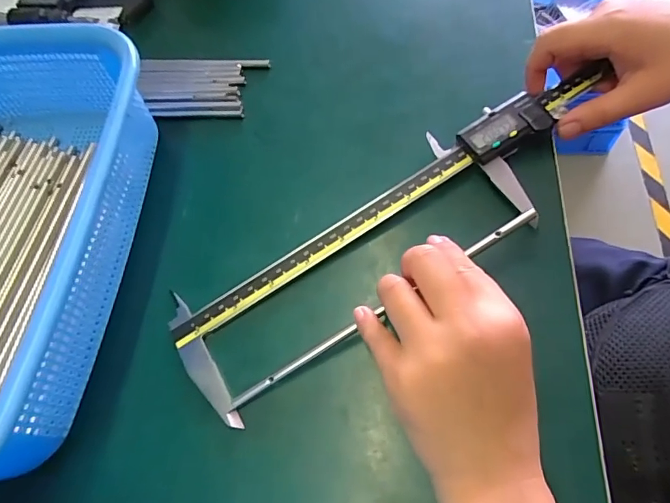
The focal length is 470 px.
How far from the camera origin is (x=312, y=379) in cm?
27.2

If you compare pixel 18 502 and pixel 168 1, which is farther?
pixel 168 1

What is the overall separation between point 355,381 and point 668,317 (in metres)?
0.23

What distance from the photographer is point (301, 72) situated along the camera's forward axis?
372 millimetres

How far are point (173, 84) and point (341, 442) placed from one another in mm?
290

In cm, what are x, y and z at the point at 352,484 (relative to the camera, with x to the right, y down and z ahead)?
(1.0, 11.9, 24.8)

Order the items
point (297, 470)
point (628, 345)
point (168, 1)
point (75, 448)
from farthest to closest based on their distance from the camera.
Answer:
point (168, 1) > point (628, 345) > point (75, 448) > point (297, 470)

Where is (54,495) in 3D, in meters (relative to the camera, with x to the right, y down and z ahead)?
(-0.148, 0.129, 0.273)

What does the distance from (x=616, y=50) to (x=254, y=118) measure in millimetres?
252

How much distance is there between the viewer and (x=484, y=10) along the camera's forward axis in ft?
1.22

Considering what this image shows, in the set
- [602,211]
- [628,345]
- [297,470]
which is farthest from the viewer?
[602,211]

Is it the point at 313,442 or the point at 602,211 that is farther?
the point at 602,211

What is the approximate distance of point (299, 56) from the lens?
37.9 cm

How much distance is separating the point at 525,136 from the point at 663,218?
0.89 meters

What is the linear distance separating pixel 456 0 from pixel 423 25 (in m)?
0.04

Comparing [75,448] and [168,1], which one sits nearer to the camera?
[75,448]

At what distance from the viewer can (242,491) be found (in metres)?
0.25

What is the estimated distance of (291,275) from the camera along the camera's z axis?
0.29m

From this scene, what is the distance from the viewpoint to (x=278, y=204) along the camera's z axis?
33.1 centimetres

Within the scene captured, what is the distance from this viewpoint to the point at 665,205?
3.096 ft

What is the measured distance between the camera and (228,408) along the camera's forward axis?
27.1 centimetres

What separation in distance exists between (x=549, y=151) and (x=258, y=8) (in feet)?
0.93

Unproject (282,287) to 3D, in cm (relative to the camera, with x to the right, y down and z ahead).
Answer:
(-3.1, 2.2, 29.5)
